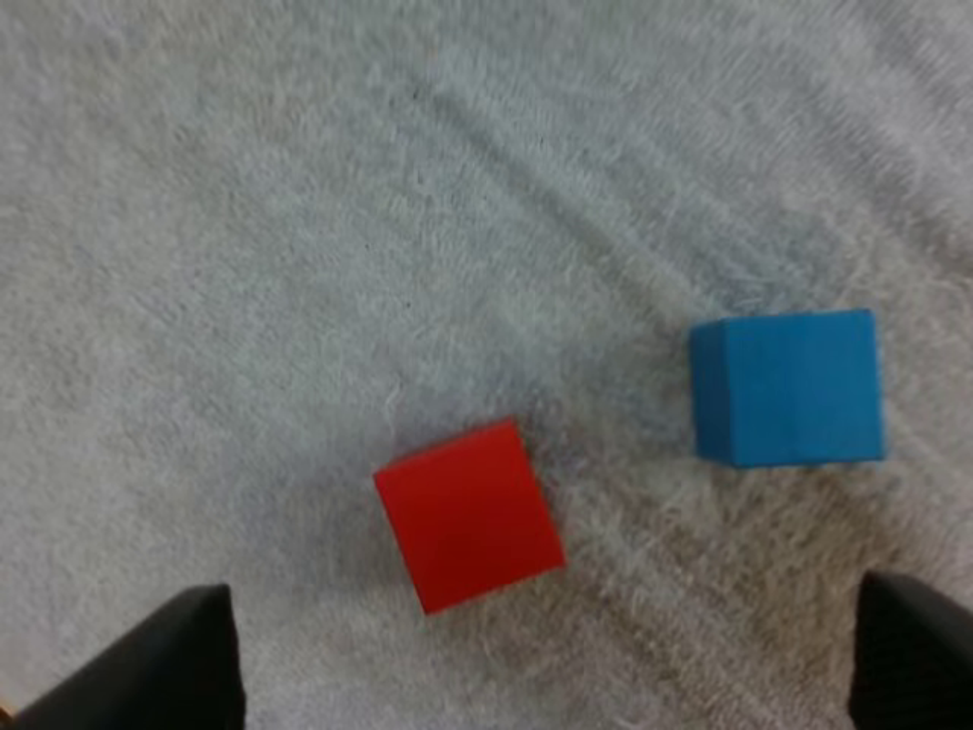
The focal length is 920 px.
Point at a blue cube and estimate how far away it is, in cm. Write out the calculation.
Pixel: (785, 388)
Opposite edges: (692, 395), (879, 384)
Apparent size = sqrt((879 - 692)**2 + (395 - 384)**2) = 187 px
Physical size ~ 4.8 cm
Distance from the camera = focal length * physical size / apparent size = 920 * 4.8 / 187 = 23.6 cm
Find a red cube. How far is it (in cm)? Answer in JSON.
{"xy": [467, 514], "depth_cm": 23.2}
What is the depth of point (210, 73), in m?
0.261
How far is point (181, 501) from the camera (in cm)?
26.3
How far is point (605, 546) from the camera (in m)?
0.265
